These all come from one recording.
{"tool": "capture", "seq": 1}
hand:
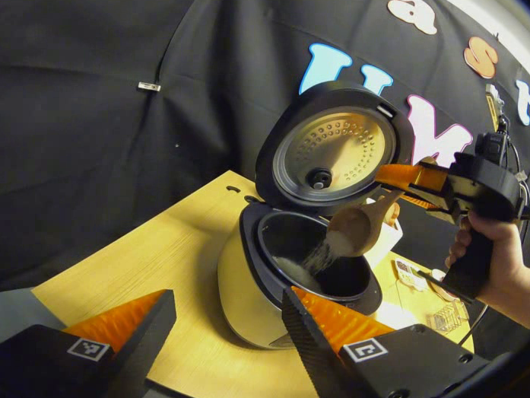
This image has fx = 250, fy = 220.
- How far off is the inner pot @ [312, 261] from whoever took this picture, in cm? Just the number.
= 45.5
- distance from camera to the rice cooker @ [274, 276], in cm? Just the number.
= 27.3
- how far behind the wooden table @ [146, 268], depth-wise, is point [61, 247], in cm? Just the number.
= 30.8
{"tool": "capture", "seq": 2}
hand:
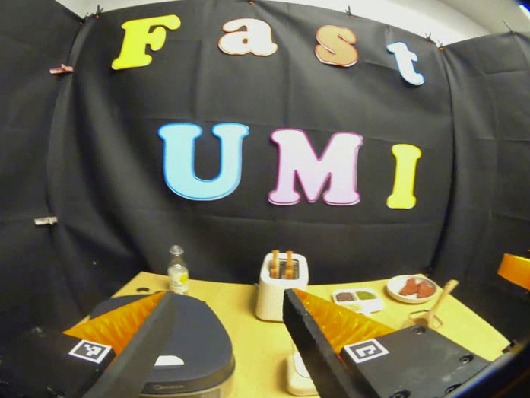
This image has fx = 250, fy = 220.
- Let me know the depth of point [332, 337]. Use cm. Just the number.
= 9.0
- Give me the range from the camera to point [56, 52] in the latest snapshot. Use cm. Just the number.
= 56.9
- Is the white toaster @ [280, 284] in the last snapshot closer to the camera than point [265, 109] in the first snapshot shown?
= yes
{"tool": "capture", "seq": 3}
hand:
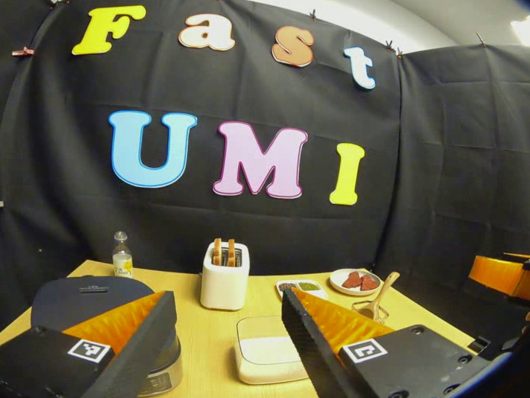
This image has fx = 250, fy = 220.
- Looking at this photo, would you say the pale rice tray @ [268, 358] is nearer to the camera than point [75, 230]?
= yes
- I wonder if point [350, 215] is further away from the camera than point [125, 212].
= yes
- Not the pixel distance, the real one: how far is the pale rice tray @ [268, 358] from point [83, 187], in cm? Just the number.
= 85.0
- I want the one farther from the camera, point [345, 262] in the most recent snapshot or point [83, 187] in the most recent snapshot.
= point [345, 262] in the most recent snapshot
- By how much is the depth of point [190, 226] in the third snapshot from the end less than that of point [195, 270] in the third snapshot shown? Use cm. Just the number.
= 34.9
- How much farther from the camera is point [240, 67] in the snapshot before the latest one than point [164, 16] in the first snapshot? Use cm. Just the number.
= 24.4
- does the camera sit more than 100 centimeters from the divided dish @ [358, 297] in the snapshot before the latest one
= no
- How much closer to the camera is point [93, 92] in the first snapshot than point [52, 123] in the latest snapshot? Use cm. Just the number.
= 10.7
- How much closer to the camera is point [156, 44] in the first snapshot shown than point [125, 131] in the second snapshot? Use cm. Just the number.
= 17.3
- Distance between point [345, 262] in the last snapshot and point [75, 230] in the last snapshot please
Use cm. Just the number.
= 114.4
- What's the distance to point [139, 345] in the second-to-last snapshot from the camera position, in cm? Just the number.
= 7.6
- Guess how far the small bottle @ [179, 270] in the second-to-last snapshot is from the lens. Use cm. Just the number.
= 68.5
